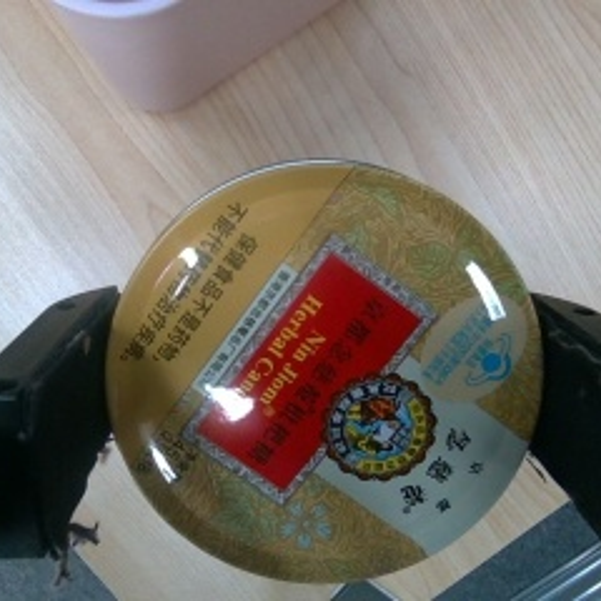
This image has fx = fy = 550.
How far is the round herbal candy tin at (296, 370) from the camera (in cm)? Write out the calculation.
Real size ≈ 6.6 cm
Edge pixels: (108, 370), (539, 370)
Apparent size = 539 - 108 = 431 px
Distance from the camera = focal length * real size / apparent size = 550 * 6.6 / 431 = 8.4 cm
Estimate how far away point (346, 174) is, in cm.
7.8
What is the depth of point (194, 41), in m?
0.162
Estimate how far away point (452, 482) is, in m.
0.084
